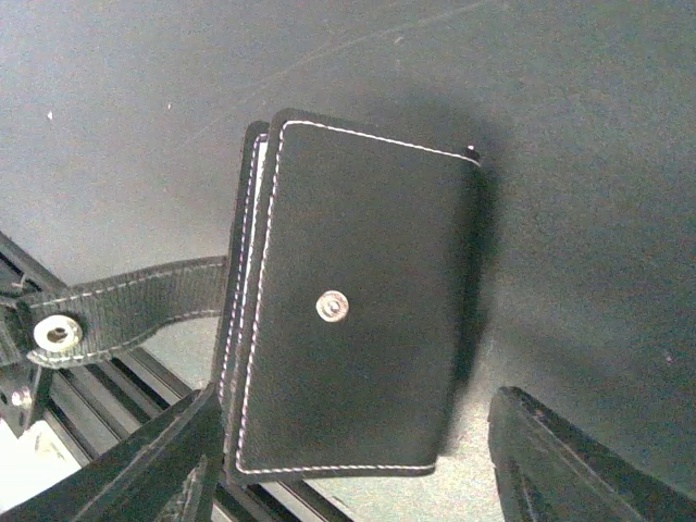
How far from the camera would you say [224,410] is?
118 mm

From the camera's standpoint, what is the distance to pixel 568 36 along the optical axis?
0.440 ft

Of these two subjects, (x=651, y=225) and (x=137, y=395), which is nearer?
(x=651, y=225)

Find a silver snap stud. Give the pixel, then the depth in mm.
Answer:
(333,308), 121 mm

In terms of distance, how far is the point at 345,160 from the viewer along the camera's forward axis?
0.390ft

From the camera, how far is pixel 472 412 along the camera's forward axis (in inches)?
5.66

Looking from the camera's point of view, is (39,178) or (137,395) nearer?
(137,395)

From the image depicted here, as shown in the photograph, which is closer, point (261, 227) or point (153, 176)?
point (261, 227)

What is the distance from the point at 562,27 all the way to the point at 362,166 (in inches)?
3.24

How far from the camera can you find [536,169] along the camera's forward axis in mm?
137

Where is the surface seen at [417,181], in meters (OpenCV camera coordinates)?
(0.022, -0.024, 0.125)

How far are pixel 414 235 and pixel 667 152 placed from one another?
0.074 metres

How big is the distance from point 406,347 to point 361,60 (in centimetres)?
12.0

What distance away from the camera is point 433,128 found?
0.157m

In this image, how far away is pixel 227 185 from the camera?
0.710 feet

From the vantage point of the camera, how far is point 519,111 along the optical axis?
5.54 inches

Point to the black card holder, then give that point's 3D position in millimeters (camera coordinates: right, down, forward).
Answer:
(359, 326), at (5, 19, 123)

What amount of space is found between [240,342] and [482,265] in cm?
8.3

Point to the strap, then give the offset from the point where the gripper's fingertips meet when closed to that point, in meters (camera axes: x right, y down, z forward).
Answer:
[141,305], offset (-0.062, -0.021, 0.029)

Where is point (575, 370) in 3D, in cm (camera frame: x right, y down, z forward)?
(7.0, 3.3, 12.8)
